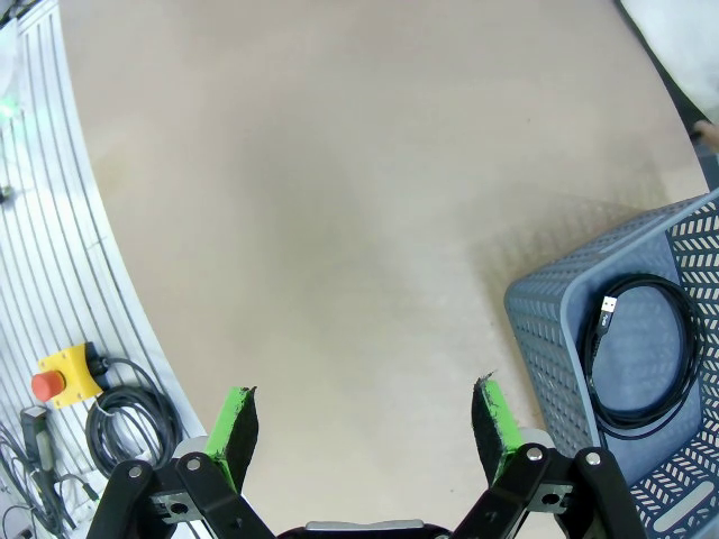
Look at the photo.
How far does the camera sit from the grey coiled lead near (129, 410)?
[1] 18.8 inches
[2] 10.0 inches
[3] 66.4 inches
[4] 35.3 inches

1

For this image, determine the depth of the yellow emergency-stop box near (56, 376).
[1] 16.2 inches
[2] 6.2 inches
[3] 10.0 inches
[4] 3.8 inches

1

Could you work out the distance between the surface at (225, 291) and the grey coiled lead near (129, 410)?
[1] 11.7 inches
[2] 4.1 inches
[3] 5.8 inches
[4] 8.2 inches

1

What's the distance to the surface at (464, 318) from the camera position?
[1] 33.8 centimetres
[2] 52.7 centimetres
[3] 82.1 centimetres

1

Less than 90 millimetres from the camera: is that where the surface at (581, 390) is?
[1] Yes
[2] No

2

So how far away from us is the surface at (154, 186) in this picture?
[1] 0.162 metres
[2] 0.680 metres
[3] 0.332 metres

3

